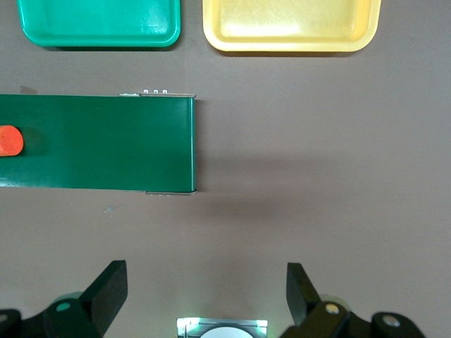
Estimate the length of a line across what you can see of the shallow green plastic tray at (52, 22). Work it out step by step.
Physical size: about 25.2 cm
Opposite edges: (21, 23), (180, 23)
Size in the image = 180 - 21 = 159 px
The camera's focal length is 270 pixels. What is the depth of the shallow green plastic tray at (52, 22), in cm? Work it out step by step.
Depth = focal length * physical size / size in the image = 270 * 25.2 / 159 = 42.8 cm
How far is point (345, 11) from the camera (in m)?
0.428
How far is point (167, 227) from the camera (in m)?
0.540
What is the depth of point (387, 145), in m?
0.483
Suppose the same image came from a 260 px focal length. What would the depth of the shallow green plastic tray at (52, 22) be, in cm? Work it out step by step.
Depth = focal length * physical size / size in the image = 260 * 25.2 / 159 = 41.2 cm
